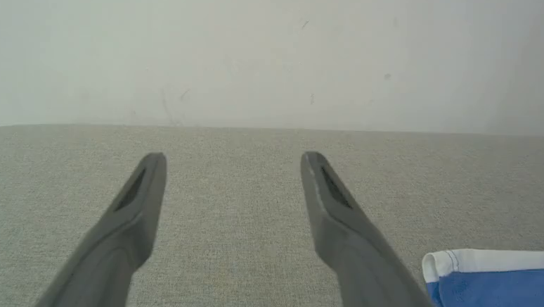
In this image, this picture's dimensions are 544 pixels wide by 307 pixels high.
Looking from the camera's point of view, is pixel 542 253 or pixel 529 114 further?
pixel 529 114

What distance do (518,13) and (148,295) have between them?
0.673 metres

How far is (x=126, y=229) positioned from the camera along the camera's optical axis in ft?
0.245

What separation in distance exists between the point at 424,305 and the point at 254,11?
528 millimetres

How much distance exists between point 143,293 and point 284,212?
0.415ft

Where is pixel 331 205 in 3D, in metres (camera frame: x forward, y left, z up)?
(0.083, -0.013, -0.012)

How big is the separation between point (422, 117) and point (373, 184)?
37.3 cm

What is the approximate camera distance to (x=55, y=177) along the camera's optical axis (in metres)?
0.344

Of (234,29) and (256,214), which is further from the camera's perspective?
(234,29)

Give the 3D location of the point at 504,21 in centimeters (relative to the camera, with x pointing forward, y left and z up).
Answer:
(57.2, -38.7, 21.9)

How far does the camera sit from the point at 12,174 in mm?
349

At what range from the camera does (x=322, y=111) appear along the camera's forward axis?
0.637 metres

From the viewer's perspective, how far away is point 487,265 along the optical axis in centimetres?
27.3

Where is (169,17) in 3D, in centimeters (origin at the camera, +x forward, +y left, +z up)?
(51.9, 16.2, 21.4)

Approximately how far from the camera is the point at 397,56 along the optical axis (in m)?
0.590

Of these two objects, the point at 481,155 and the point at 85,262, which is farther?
the point at 481,155

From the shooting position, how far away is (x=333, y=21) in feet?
1.791

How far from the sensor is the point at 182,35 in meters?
0.537

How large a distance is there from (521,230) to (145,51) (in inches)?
20.96

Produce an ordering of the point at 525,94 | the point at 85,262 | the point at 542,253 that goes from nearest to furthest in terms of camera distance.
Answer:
the point at 85,262 → the point at 542,253 → the point at 525,94

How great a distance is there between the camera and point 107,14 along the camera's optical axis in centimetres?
50.6

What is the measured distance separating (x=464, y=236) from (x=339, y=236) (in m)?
0.263

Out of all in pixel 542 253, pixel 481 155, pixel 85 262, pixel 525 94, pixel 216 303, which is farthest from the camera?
pixel 525 94
